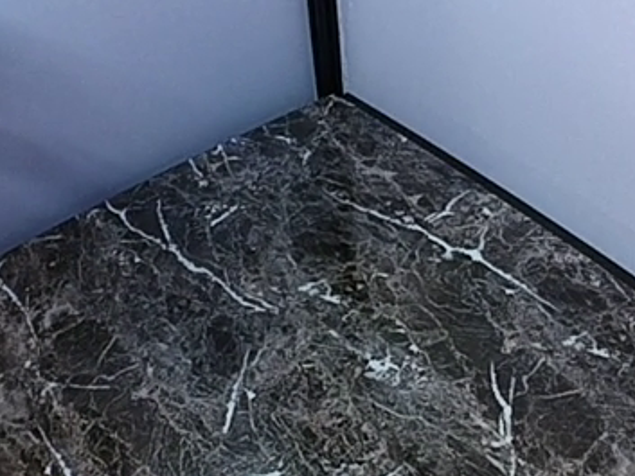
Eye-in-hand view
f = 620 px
farther from camera: the spot at pixel (24, 149) or the spot at pixel (403, 338)? -> The spot at pixel (24, 149)
Where along the depth axis is the spot at pixel (398, 259), counting from the camera? (in cm) -> 60.5 centimetres
Can you tell how much farther the camera is from the spot at pixel (549, 238) than from the spot at pixel (623, 22)? (in cm) -> 14.5 centimetres
I'm checking: the spot at pixel (177, 49) further than 31 centimetres from the camera? -> Yes
In this picture, how far from the camera is the spot at pixel (545, 363)? (in cm) -> 49.4 centimetres
